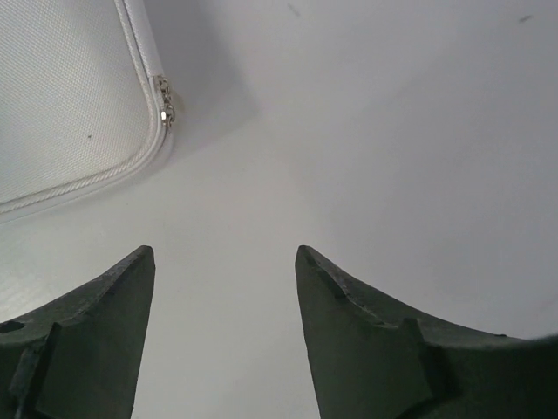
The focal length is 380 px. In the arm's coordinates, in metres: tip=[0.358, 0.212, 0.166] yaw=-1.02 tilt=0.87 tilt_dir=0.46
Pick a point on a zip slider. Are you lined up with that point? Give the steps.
Zip slider: at (162, 83)
Where the gripper would land if lowered straight down: (204, 224)
Gap right in the image ≈ -0.029 m
Gap up in the image ≈ 0.089 m
Image right, in the arm's axes = (cos(yaw), sin(yaw)) = (cos(-1.02), sin(-1.02)) = (0.523, -0.852)
Image up, in the arm's axes = (-sin(yaw), cos(yaw)) = (0.852, 0.523)
Move = gap right × image right + gap up × image up = -0.029 × (0.523, -0.852) + 0.089 × (0.852, 0.523) = (0.061, 0.071) m
Target = tip + move = (0.358, 0.212) + (0.061, 0.071) = (0.419, 0.283) m
Length of the move = √(0.061² + 0.071²) = 0.094 m
Lined up (within 0.02 m)? 0.094 ≥ 0.02, so no
